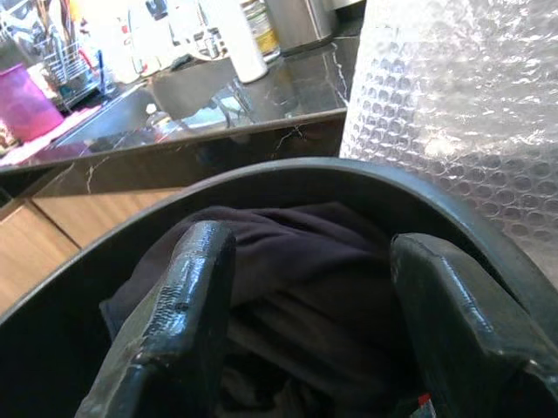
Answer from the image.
Kindly provide the distance between the spot at (24, 271) and the leftover clothes at (296, 262). Answer in a sentence. The Euclidean distance from the spot at (24, 271) to the leftover clothes at (296, 262) measures 116.1 cm.
Is it the spot at (300, 291) or the spot at (377, 196) that's farther from the camera? Answer in a sentence. Looking at the spot at (300, 291) and the spot at (377, 196), the one further back is the spot at (377, 196).
I need to know which is nearer the camera, the spot at (120, 16) or the leftover clothes at (296, 262). Answer in a sentence. Of the two, the spot at (120, 16) and the leftover clothes at (296, 262), the one nearest the camera is the leftover clothes at (296, 262).
closer to camera: the spot at (128, 285) or the spot at (513, 328)? Answer in a sentence. In the comparison between the spot at (128, 285) and the spot at (513, 328), the closer to the camera is the spot at (513, 328).
Based on this photo, what's the distance between the spot at (128, 285) and the spot at (513, 328)? Answer in a sentence. From the spot at (128, 285) to the spot at (513, 328) it is 20.0 cm.
How far off is the spot at (426, 268) from whoever took this picture? Answer in a sentence. The distance from the camera to the spot at (426, 268) is 8.1 cm.
